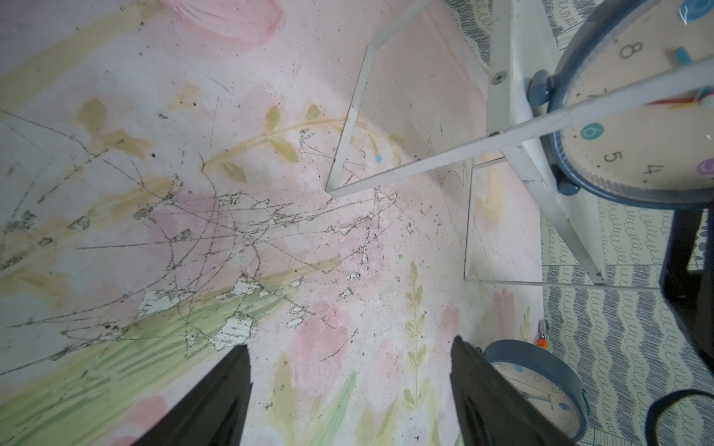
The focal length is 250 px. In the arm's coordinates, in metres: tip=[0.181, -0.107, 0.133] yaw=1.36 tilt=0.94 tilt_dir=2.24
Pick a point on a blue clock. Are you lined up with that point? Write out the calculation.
Blue clock: pixel (546, 381)
Where the gripper would land, going straight down: (244, 316)
Gap right in the picture ≈ 0.334 m
Gap up in the picture ≈ -0.096 m
Picture right, in the arm's axes = (cos(yaw), sin(yaw)) = (cos(1.36), sin(1.36)) = (0.209, 0.978)
Picture up, in the arm's axes = (-sin(yaw), cos(yaw)) = (-0.978, 0.209)
Move = gap right × picture right + gap up × picture up = 0.334 × (0.209, 0.978) + (-0.096) × (-0.978, 0.209) = (0.164, 0.307) m
Target = tip + move = (0.181, -0.107) + (0.164, 0.307) = (0.345, 0.200) m
Distance to move = √(0.164² + 0.307²) = 0.348 m
Lined up (within 0.02 m)? 0.348 ≥ 0.02, so no
